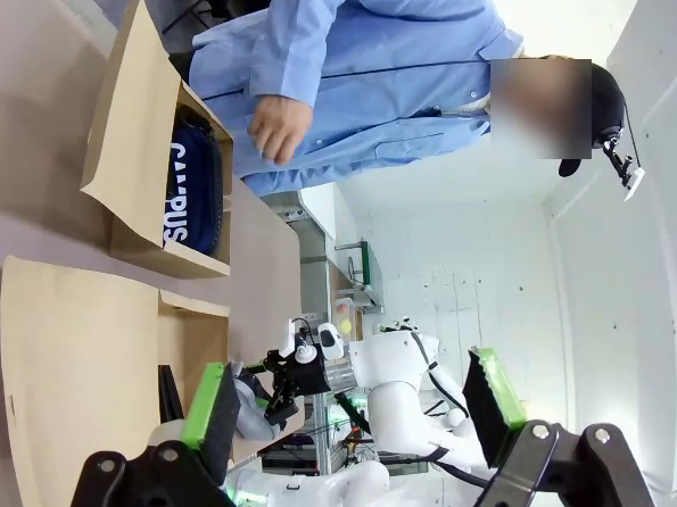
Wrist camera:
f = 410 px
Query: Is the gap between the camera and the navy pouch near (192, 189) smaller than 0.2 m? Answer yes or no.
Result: No
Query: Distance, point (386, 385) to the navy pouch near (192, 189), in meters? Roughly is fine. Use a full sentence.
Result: The distance from point (386, 385) to the navy pouch near (192, 189) is 0.5 m.
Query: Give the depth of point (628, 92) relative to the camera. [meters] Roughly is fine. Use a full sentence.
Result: Measured from the camera, point (628, 92) is 2.0 m away.
